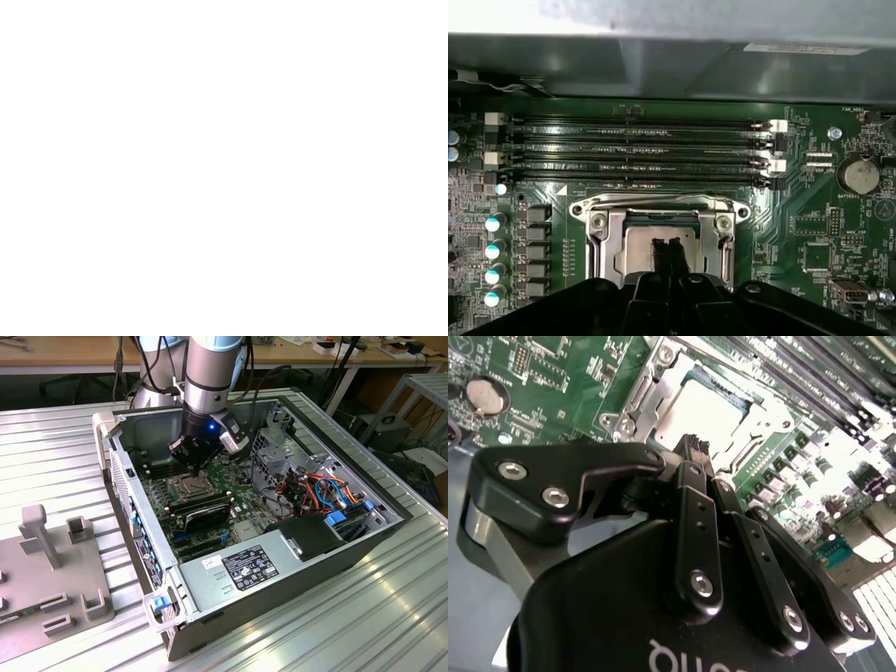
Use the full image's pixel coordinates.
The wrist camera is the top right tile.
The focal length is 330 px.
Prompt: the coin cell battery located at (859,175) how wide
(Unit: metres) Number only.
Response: 0.023

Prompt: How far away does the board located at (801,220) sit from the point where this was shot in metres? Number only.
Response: 0.193

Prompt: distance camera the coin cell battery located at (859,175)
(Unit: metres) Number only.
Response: 0.187

